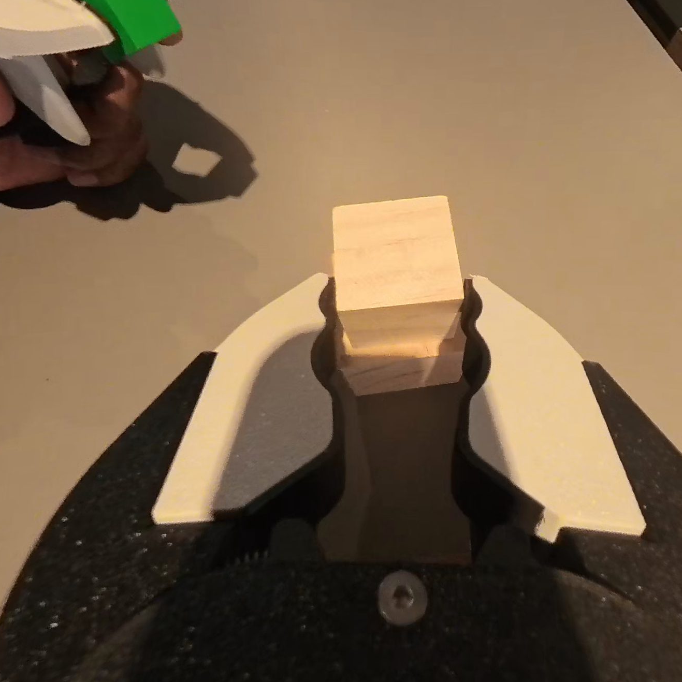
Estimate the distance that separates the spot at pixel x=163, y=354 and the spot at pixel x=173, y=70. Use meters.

0.216 meters

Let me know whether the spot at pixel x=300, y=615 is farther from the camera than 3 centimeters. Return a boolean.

true

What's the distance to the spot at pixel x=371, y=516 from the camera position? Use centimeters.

18.9 centimeters

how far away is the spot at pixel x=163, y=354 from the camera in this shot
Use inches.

9.1 inches

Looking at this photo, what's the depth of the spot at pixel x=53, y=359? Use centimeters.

24.1 centimeters

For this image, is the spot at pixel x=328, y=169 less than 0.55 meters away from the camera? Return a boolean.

true

